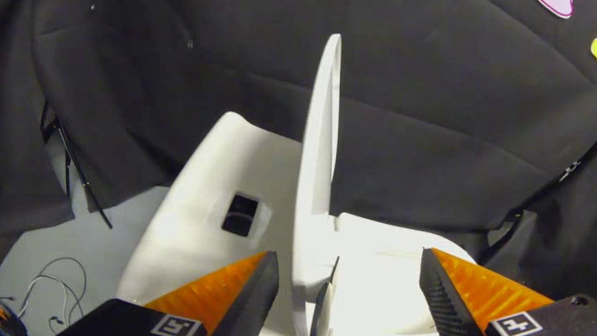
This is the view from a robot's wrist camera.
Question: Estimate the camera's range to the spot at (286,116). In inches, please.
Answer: 27 in

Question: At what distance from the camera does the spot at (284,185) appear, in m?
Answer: 0.41 m

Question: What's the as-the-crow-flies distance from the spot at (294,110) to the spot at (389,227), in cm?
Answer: 38 cm

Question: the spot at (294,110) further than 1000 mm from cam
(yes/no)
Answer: no

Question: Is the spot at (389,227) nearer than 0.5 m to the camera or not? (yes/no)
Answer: no

